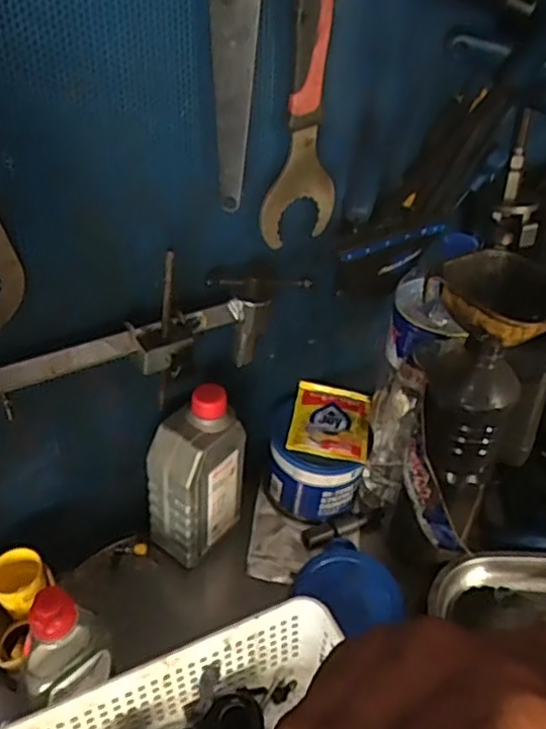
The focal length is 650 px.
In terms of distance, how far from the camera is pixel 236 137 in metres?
0.463

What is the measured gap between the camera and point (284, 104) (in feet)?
1.604

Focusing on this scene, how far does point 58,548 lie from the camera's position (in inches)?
24.08

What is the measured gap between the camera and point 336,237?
58.9 cm

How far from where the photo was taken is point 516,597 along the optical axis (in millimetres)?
641

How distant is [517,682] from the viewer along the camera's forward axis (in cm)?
18.6

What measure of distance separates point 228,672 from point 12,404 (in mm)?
271

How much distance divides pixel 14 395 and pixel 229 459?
20.2 cm

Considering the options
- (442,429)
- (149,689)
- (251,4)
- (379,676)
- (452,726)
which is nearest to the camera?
(452,726)

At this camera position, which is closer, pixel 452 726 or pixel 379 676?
pixel 452 726

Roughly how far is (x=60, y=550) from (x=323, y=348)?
331 millimetres

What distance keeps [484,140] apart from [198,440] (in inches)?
14.91

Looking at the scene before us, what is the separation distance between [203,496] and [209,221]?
0.792 feet

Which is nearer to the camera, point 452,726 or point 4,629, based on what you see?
point 452,726

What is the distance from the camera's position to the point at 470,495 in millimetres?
591

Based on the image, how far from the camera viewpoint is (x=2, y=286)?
0.438 meters

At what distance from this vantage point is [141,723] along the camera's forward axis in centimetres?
51.3

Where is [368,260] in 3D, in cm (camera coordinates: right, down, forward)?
(9.0, -9.8, 60.9)

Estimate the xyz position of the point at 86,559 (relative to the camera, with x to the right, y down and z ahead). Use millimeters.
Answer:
(-179, 187, 633)

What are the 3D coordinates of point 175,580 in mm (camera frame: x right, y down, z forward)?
(-96, 212, 651)

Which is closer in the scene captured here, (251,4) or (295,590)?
(251,4)

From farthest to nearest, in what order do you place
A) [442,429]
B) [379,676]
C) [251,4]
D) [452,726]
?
[442,429] > [251,4] > [379,676] > [452,726]

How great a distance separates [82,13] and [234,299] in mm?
243
